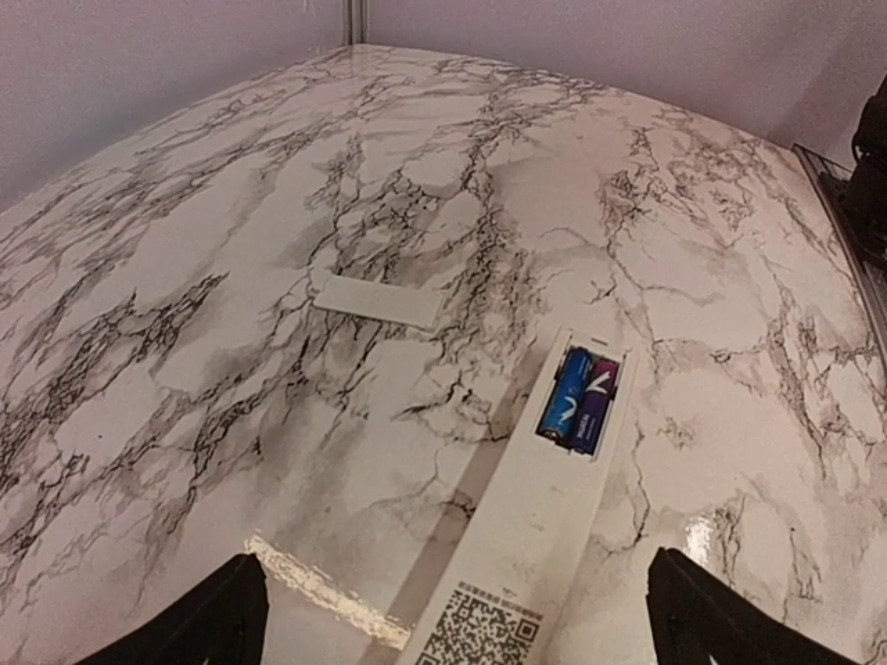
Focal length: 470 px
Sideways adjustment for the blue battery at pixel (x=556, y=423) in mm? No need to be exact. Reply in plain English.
It's 34 mm right.
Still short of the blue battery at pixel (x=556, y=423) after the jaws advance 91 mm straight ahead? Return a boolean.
False
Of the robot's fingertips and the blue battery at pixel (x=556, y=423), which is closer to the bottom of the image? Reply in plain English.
The robot's fingertips are closer to the bottom edge than the blue battery at pixel (x=556, y=423).
